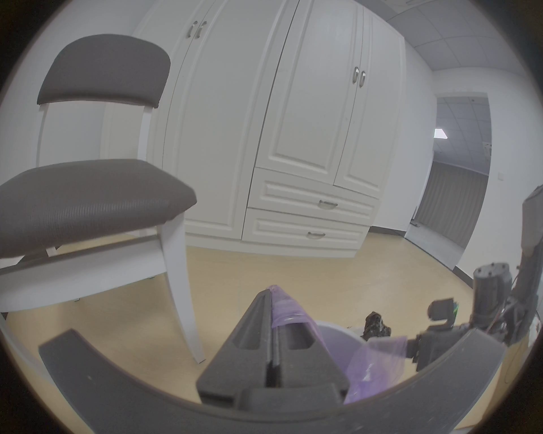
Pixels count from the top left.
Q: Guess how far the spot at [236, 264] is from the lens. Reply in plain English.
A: The camera is 68.1 centimeters from the spot at [236, 264].
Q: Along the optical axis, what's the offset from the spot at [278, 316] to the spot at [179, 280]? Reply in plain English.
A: The spot at [179, 280] is 8.4 centimeters farther back.
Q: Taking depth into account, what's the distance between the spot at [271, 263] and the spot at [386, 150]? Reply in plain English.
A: My estimate is 92.2 centimeters.
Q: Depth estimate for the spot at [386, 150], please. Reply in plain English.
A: I'd estimate 66.8 centimeters.
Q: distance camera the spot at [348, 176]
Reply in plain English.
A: Roughly 69.4 centimeters.
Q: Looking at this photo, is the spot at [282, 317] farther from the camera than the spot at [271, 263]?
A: nope
